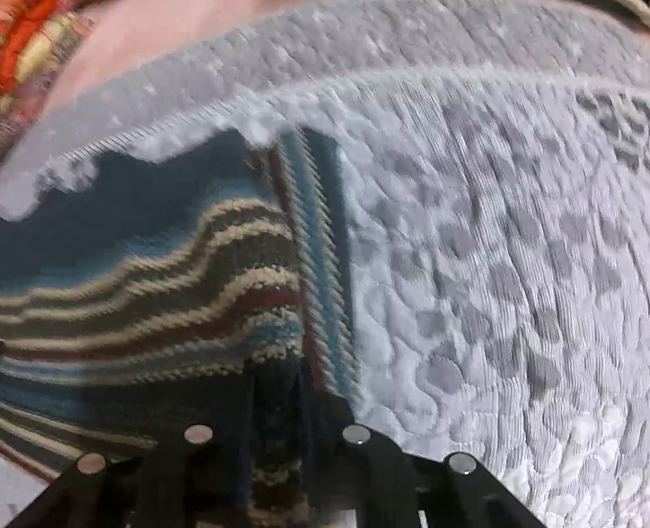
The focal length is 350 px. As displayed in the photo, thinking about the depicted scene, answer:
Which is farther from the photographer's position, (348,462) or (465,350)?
(465,350)

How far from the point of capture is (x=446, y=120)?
222 mm

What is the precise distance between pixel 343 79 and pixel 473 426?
0.26m

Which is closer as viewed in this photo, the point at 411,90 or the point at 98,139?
the point at 411,90

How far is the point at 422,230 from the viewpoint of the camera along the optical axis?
0.20 m

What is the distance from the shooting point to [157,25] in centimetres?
43.1

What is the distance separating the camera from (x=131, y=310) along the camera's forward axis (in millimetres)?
188

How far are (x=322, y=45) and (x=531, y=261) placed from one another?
0.26 metres

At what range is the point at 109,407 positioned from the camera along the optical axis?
0.17 metres

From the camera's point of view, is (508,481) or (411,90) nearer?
(508,481)

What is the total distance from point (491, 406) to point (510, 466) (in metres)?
0.04

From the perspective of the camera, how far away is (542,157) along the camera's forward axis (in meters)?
0.20

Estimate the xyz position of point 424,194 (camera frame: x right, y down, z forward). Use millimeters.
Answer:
(62, -43, 204)

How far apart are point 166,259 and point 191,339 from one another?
2.14 inches

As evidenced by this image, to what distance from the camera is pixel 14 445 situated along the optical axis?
17.2 centimetres

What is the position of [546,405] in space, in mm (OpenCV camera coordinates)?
(121, 70, 145)

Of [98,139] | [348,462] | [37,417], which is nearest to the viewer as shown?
[348,462]

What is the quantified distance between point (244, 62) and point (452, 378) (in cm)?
33.1

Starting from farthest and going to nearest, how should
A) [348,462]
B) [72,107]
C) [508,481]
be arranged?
[72,107] > [508,481] > [348,462]

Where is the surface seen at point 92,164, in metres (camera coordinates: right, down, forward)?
(-0.250, -0.115, 0.309)

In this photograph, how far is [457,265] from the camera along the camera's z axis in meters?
0.18

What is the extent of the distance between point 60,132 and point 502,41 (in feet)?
1.83

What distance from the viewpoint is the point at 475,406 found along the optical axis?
0.507 feet
